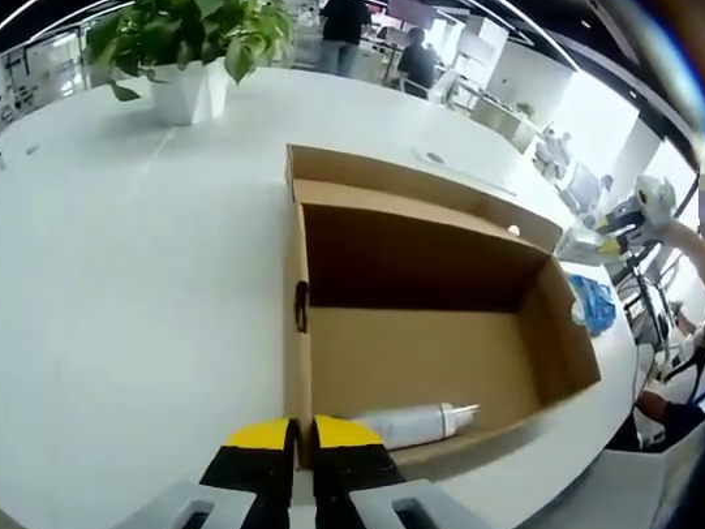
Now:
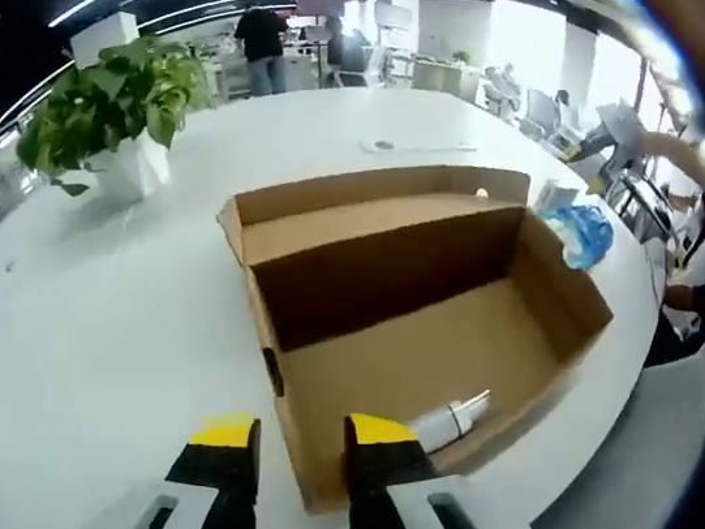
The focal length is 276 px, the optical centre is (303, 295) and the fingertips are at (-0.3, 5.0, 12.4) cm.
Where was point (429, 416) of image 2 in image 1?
[423, 409]
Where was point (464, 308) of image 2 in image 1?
[471, 325]
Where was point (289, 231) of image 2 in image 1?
[340, 193]
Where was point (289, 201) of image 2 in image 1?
[342, 169]
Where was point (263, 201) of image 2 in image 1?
[317, 160]
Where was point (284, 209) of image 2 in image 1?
[335, 175]
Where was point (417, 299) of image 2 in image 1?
[434, 300]
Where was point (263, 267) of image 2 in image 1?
[313, 210]
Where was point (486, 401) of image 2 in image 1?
[472, 415]
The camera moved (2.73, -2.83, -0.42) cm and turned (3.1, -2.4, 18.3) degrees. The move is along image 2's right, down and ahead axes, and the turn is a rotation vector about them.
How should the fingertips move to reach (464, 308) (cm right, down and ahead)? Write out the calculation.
In image 1: (471, 325)
Lens distortion: too large to triangulate
Depth ≈ 24.7 cm
Right of the camera ≈ 16.5 cm
Down from the camera ≈ 1.3 cm
Offset = (right, down, depth) - fingertips = (16.5, 1.3, 24.7) - (-0.3, 5.0, 12.4) = (16.8, -3.7, 12.3) cm
Would the fingertips close on that exact spot? no
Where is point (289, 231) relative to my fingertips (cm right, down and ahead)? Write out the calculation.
In image 1: (340, 193)
Lens distortion: small
Corrected for the turn = (340, 193) rotated by (-3.1, 2.4, -18.3) degrees = (320, 201)
Disparity in x = 320 - 289 = 31 px
Pixels from centre = 320 - 303 = 17 px
Depth = (focal length × move right - pixels from centre × move ahead) / disparity = (276 × 2.73 - 17 × (-0.42)) / 31 = (753.48 - (-7.14)) / 31 = 760.62 / 31 = 24.5 cm
Right of the camera = (x - centre x) × depth / focal length = (289 - 303) × 24.5 / 276 = -1.2 cm
Down from the camera = (y - centre y) × depth / focal length = (231 - 295) × 24.5 / 276 = -5.7 cm
Offset = (right, down, depth) - fingertips = (-1.2, -5.7, 24.5) - (-0.3, 5.0, 12.4) = (-0.9, -10.7, 12.1) cm
Would the fingertips close on that exact spot? no
